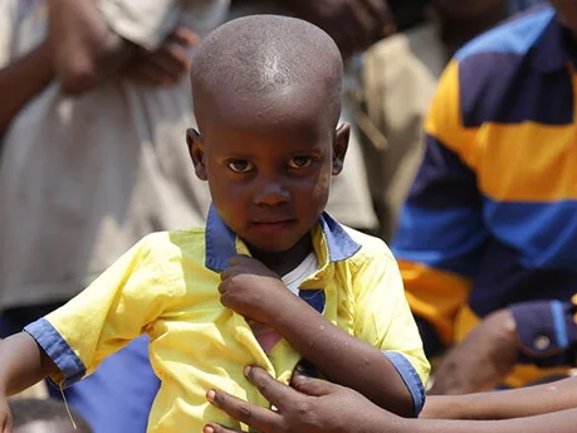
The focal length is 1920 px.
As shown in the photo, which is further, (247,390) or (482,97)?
(482,97)

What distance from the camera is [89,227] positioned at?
527cm

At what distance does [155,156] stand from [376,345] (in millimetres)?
2389

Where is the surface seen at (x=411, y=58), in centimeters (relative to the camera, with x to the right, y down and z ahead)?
(38, -48, 586)

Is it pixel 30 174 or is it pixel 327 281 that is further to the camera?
pixel 30 174

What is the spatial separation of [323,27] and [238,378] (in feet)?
9.61

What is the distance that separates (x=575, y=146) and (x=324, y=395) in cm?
179

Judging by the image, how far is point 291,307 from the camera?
282cm

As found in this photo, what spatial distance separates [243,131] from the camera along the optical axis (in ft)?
9.33

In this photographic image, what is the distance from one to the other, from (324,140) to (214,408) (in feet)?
1.43

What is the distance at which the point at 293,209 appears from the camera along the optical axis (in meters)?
2.89

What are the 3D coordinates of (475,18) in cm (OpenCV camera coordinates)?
(57, -61, 587)

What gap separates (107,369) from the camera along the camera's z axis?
501 cm

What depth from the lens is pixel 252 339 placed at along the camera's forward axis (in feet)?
9.51

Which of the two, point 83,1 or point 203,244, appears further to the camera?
point 83,1

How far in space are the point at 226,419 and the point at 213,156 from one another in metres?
0.40

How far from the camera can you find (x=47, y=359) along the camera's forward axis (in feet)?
9.61

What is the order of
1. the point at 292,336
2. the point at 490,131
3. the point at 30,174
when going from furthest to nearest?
1. the point at 30,174
2. the point at 490,131
3. the point at 292,336

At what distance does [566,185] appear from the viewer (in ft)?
14.4

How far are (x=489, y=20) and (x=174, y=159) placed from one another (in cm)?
119

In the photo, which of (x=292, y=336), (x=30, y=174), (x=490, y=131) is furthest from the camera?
(x=30, y=174)

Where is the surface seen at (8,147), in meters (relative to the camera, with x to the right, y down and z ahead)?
(-0.78, -0.19, 5.41)

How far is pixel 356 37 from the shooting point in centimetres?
574
